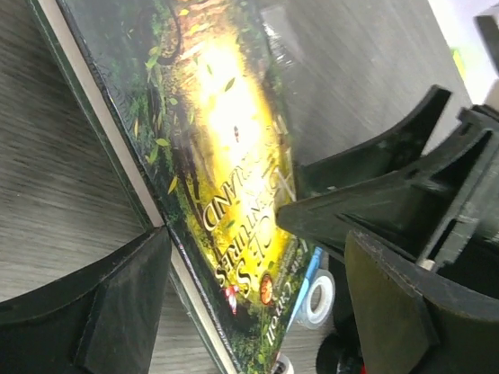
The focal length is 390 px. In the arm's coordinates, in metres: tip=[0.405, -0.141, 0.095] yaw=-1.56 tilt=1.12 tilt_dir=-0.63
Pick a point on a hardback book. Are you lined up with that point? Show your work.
Hardback book: at (156, 37)
Spot straight below the gripper: (203, 230)
Gap right in the image ~ -0.015 m
Gap up in the image ~ 0.080 m
Image right, in the arm's axes = (cos(yaw), sin(yaw)) = (cos(-1.56), sin(-1.56)) = (0.011, -1.000)
Image up, in the arm's axes = (-sin(yaw), cos(yaw)) = (1.000, 0.011)
Move = gap right * image right + gap up * image up = -0.015 * (0.011, -1.000) + 0.080 * (1.000, 0.011) = (0.080, 0.016) m
Target = tip + move = (0.405, -0.141) + (0.080, 0.016) = (0.485, -0.125) m
Distance to move = sqrt(0.080**2 + 0.016**2) = 0.082 m
Lined up (within 0.02 m)? 0.082 >= 0.02, so no
